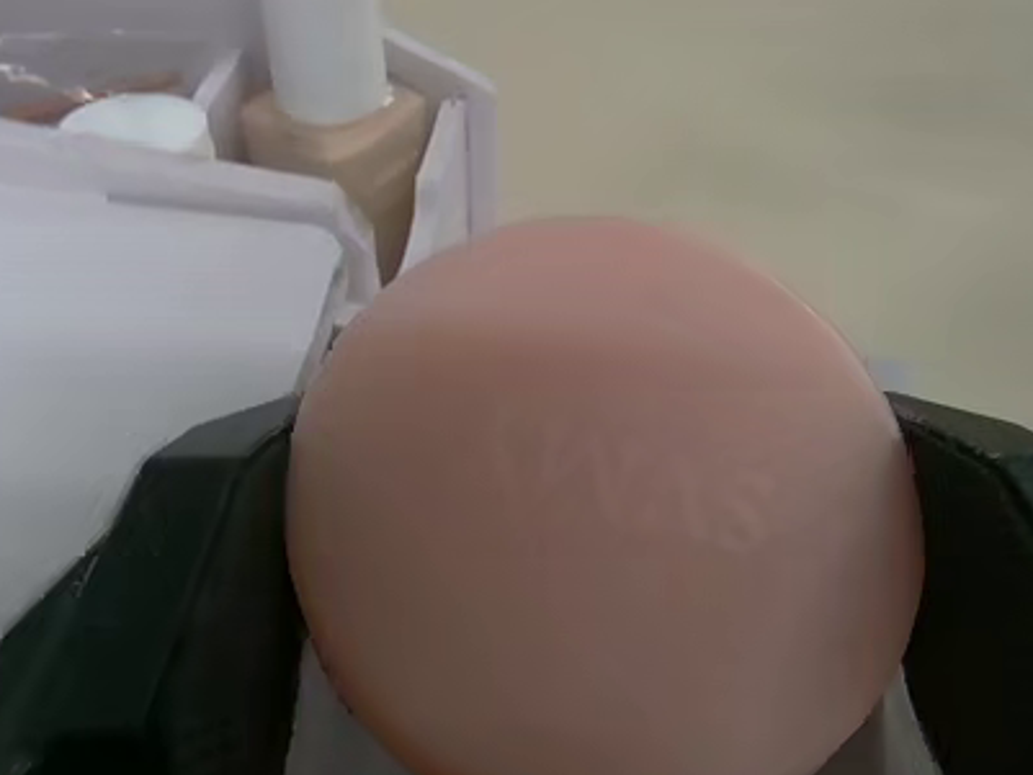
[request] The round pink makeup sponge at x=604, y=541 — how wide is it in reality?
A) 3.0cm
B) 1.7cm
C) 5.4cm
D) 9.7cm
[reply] C)
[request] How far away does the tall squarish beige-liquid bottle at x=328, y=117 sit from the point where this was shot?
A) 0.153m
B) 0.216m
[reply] B)
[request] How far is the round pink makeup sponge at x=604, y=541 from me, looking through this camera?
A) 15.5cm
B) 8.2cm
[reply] B)
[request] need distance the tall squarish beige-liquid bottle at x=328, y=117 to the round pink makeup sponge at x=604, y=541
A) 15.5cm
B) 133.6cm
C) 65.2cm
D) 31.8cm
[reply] A)
